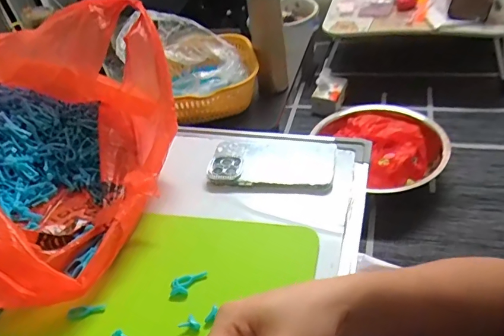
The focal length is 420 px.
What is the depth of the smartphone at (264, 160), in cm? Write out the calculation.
Opposite edges: (209, 163), (334, 162)
Physical size across the view: about 16.8 cm
Size in the image = sqrt((334 - 209)^2 + (163 - 162)^2) = 125 px
Distance = focal length * physical size / size in the image = 420 * 16.8 / 125 = 56.4 cm
